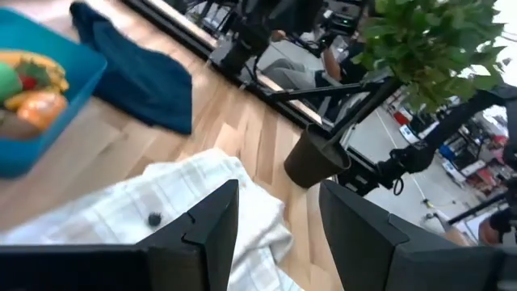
- How deep is the plaid cloth seen at x=173, y=185 relative to the fingertips, in the gripper's pointing direction? I need it in millimetres.
- 201 mm
- How deep is the teal-blue rectangular plastic tupperware seen at x=24, y=35 relative to the fingertips, in the gripper's pointing direction? I need it in millimetres.
- 256 mm
- Robot, how far up or down in your own frame do you need to shift to line up with the teal-blue rectangular plastic tupperware seen at x=24, y=35? I need it in millimetres.
- up: 76 mm
- Q: lateral offset of the teal-blue rectangular plastic tupperware seen at x=24, y=35 from the end effector's fingertips. I need it in millimetres.
- left: 306 mm
- Need the left-right offset of the plaid cloth seen at x=173, y=185 wrt the fingertips. I need it in millimetres.
- left: 122 mm
